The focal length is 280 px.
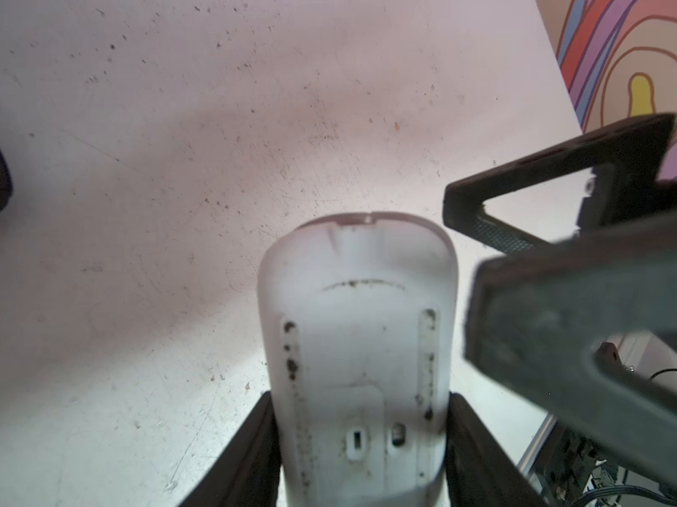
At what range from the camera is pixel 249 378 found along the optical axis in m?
0.179

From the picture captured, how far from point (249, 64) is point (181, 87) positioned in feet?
0.151

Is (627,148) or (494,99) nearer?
(627,148)

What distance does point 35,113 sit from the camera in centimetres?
15.3

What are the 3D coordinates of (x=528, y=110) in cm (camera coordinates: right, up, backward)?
(23.0, 16.3, -32.2)

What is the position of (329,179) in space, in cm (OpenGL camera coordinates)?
(-0.6, 5.1, -21.1)

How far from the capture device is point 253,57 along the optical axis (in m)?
0.197

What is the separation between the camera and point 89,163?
159mm

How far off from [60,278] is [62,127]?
0.235ft

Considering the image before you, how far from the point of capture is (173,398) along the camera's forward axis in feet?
0.538

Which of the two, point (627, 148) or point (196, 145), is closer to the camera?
point (627, 148)

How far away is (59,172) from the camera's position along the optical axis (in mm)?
154

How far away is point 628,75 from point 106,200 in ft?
2.039

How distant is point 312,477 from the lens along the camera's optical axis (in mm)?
85

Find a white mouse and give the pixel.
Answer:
(356, 333)

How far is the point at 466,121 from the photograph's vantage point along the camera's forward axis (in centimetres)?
27.5

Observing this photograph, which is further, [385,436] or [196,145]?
[196,145]

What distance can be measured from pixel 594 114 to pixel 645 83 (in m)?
0.065
